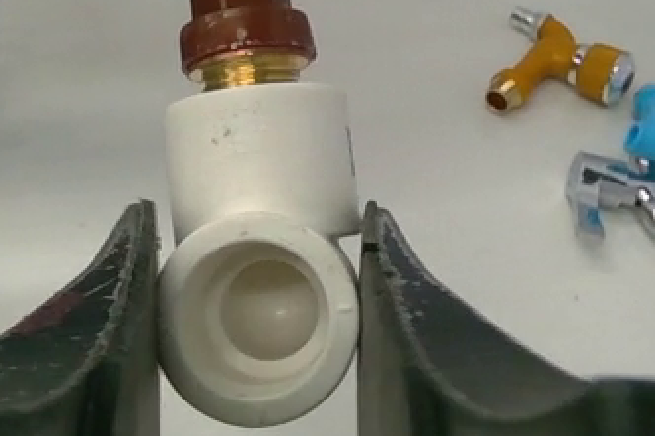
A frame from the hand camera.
If you extend the line from the white elbow fitting through the grey faucet beyond the grey faucet, does it keep heading left or right horizontally? Return JSON. Answer: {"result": "right"}
Printed on a clear overhead transparency and flipped over, which side of the grey faucet would the white elbow fitting show up on, left or right? Return JSON. Answer: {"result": "right"}
To get the grey faucet sharp after focusing on the white elbow fitting, would the focus have to move closer in? Return JSON. Answer: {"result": "no"}
For an observer way out past the grey faucet and the white elbow fitting, facing the camera, which would be the background object, the white elbow fitting or the grey faucet? Return JSON. Answer: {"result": "the white elbow fitting"}
